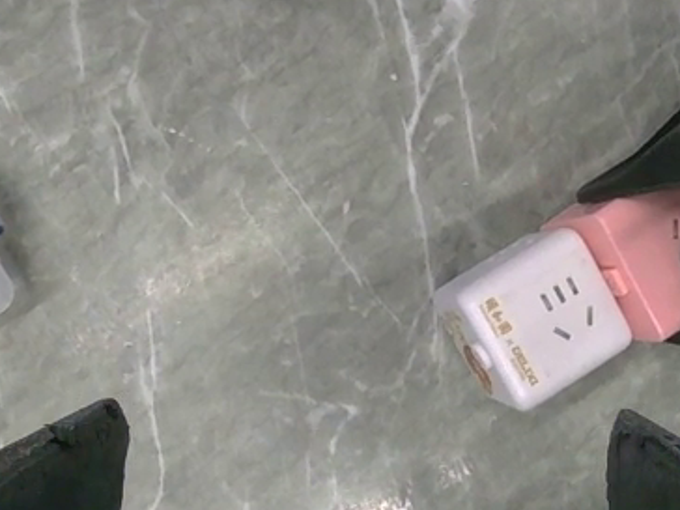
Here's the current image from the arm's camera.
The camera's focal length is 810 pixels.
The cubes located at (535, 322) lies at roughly 0.31 metres from the camera.
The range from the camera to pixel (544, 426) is 0.38 metres.
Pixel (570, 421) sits 0.38 metres from the camera.
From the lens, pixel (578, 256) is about 0.32 metres away.
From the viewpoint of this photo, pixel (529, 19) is 0.38 metres away.
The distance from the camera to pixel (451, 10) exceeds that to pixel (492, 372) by 0.05 metres.
